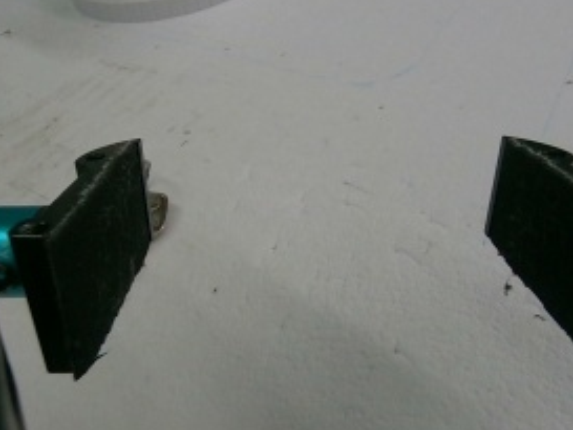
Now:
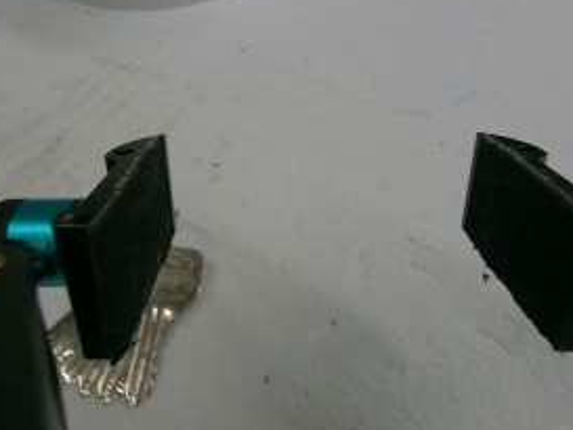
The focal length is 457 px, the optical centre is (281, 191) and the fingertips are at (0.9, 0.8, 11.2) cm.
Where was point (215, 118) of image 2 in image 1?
[197, 104]
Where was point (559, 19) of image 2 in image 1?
[511, 7]
